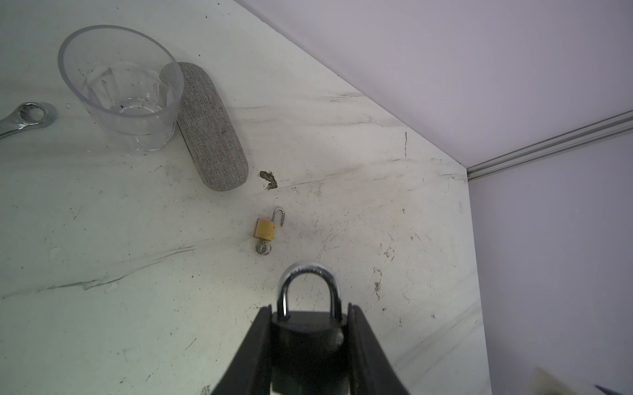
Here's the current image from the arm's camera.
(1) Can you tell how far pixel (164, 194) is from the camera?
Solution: about 260 millimeters
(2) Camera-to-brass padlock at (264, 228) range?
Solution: about 300 millimeters
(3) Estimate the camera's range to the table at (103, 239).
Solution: about 223 millimeters
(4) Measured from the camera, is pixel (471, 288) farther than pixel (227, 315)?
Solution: yes
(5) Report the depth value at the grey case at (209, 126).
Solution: about 270 millimeters
